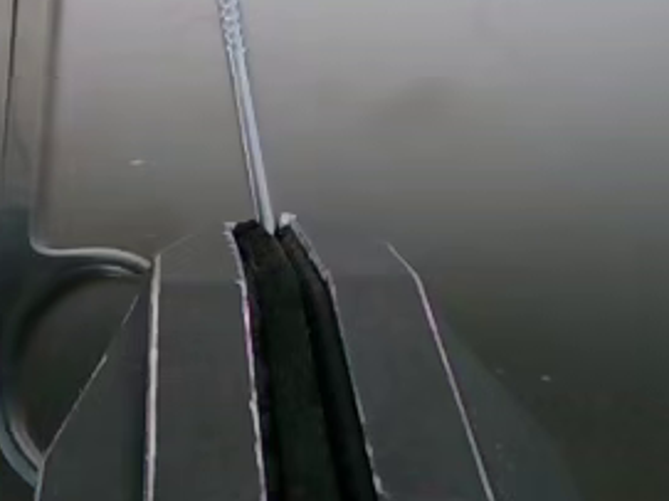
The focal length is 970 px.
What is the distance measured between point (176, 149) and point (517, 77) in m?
0.04

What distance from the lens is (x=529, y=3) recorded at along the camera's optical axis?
12.2 centimetres

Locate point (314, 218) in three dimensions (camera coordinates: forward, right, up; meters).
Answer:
(0.114, -0.003, 0.004)

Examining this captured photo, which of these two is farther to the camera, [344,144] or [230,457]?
[344,144]

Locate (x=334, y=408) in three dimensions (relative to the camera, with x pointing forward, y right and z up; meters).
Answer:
(0.068, 0.000, -0.011)

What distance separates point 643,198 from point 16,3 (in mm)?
81

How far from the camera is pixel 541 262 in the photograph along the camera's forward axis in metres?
0.11

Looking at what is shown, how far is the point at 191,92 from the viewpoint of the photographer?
0.389 ft

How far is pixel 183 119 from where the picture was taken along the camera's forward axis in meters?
0.12

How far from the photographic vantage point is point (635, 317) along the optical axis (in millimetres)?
110

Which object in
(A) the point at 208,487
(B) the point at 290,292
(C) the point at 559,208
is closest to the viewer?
(A) the point at 208,487

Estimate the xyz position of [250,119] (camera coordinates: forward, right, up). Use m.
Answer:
(0.118, -0.010, 0.016)

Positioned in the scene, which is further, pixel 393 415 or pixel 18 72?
pixel 18 72

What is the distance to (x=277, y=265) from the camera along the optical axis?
0.278 feet

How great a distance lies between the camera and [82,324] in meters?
0.11

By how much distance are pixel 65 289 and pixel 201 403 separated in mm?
50

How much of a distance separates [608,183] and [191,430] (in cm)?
6.8

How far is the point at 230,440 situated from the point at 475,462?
0.02m

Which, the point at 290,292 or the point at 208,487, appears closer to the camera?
the point at 208,487

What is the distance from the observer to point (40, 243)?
0.11m

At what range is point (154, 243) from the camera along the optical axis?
0.368 feet

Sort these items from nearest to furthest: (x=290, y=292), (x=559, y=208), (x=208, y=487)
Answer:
(x=208, y=487) → (x=290, y=292) → (x=559, y=208)
